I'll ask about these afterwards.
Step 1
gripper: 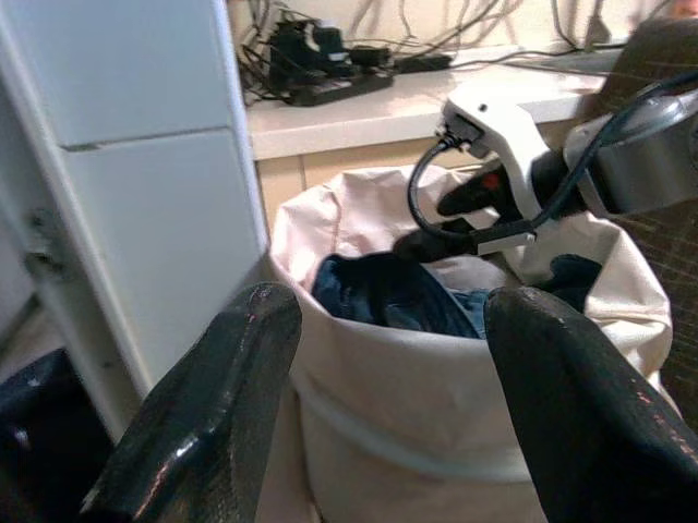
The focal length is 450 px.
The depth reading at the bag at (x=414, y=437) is 308 millimetres.
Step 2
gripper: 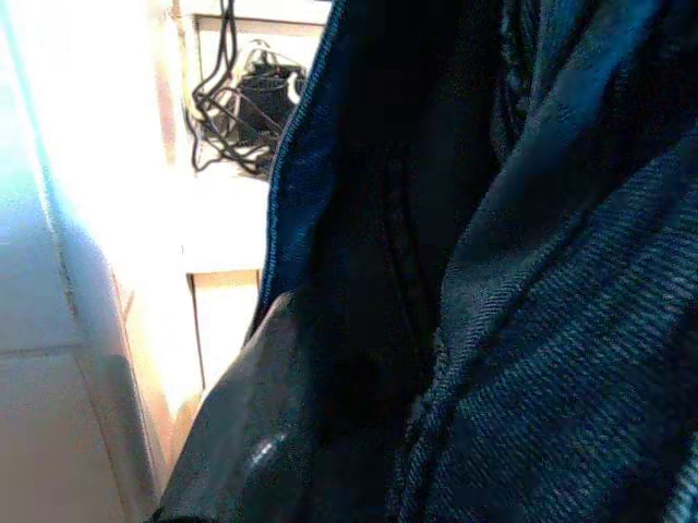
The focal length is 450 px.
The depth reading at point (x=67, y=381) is 154 millimetres.
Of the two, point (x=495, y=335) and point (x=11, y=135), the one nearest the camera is point (x=495, y=335).
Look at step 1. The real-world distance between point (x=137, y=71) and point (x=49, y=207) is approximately 117 millimetres.
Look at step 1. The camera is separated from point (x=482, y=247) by 307 millimetres.
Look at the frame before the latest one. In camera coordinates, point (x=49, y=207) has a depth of 315 millimetres.
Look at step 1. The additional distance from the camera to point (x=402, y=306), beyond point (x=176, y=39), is 129 millimetres.
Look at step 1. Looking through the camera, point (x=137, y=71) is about 295 millimetres away.
